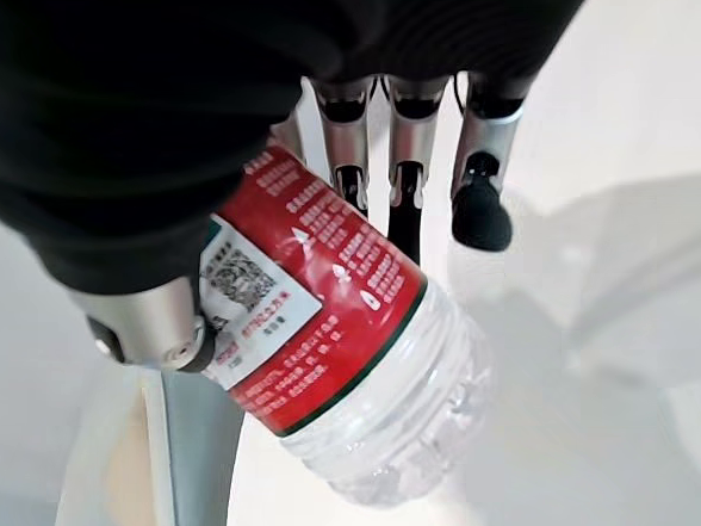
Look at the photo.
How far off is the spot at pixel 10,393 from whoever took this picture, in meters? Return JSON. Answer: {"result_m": 0.893}
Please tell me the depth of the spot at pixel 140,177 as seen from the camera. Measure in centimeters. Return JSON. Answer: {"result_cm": 4.6}
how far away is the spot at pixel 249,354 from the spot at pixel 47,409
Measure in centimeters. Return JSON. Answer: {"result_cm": 102.2}
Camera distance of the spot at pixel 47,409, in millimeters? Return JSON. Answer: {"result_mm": 820}
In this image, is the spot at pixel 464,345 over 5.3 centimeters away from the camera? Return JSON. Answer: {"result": true}
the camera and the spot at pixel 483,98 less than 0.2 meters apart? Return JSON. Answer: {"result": true}
